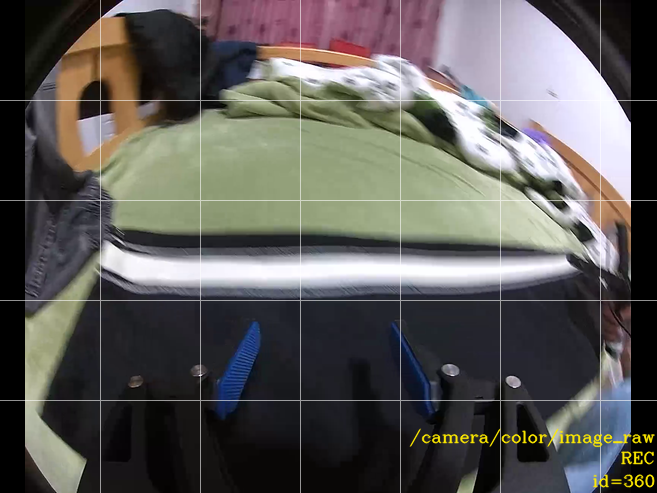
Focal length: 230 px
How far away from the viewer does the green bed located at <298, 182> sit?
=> Estimated at 12.8 inches.
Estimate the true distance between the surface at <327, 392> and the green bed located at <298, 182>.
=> Roughly 11.0 inches in a straight line.
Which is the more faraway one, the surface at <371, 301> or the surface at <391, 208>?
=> The surface at <391, 208> is further away.
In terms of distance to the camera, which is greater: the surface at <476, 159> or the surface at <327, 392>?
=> Probably the surface at <476, 159>.
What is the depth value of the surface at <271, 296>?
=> Maybe 7.2 inches.
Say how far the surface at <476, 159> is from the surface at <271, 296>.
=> I get 31.3 inches.
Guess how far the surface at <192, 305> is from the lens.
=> About 6.4 inches.
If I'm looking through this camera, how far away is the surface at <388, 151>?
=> About 20.0 inches from the camera.
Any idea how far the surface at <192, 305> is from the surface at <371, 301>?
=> 5.9 inches
